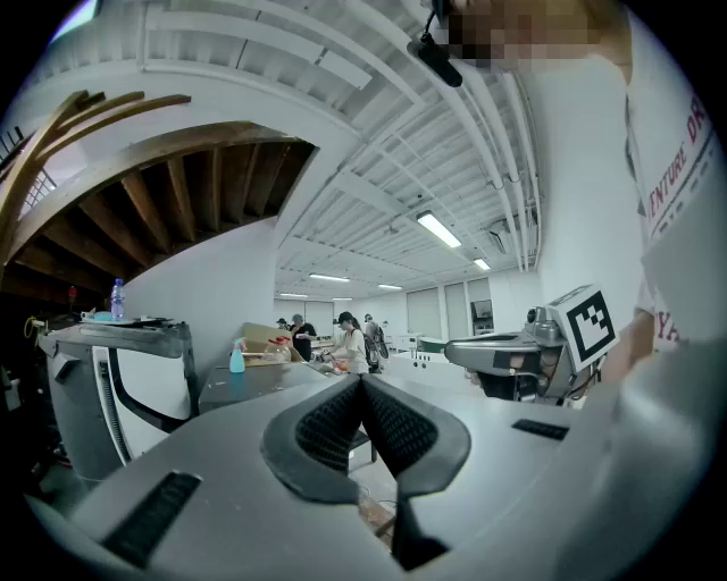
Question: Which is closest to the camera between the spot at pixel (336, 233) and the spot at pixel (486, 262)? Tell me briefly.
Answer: The spot at pixel (336, 233).

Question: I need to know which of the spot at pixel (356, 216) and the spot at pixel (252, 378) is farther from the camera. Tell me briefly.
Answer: The spot at pixel (356, 216).

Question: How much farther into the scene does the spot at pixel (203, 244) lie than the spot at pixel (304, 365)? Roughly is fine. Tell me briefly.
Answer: Something like 0.4 metres.

